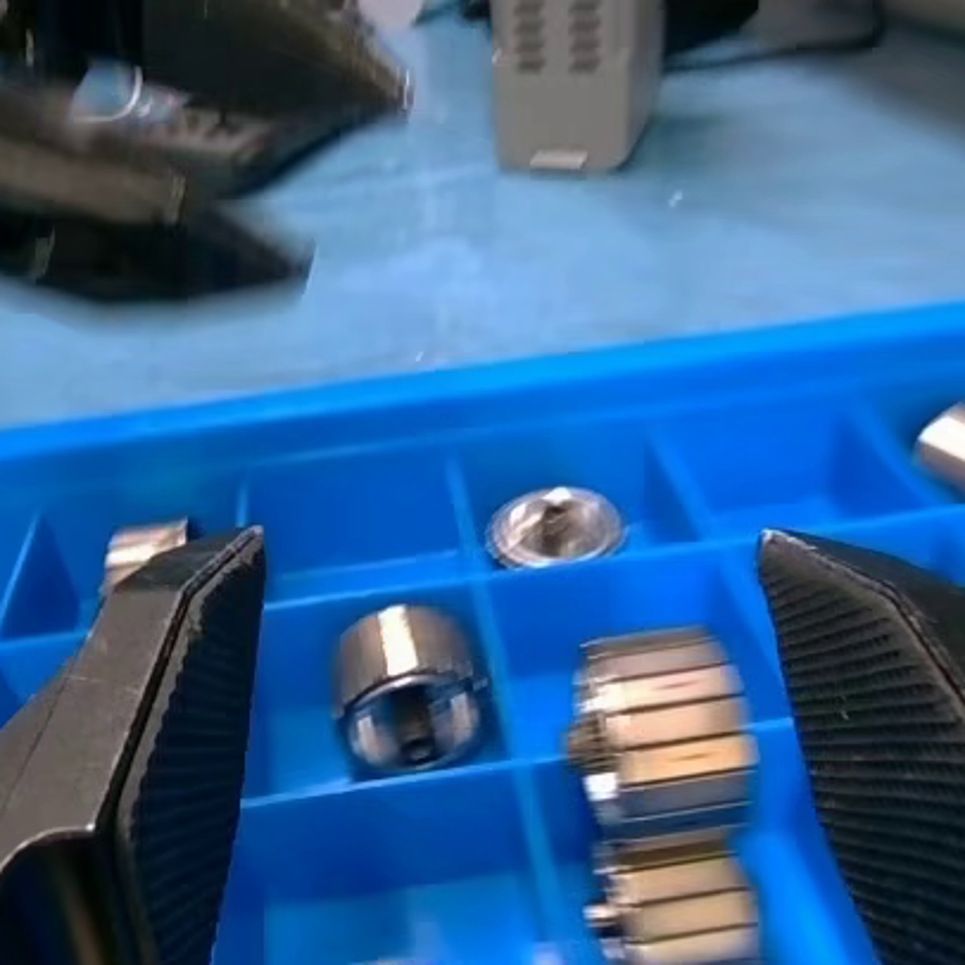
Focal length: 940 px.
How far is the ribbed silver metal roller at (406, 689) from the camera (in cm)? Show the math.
True span ~ 3.0 cm
Edges: (336, 689), (481, 689)
Span in the image = 481 - 336 = 145 px
Depth = focal length * true span / span in the image = 940 * 3.0 / 145 = 19.4 cm
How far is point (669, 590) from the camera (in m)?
0.21
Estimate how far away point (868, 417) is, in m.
0.25
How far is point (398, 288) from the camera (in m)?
0.42
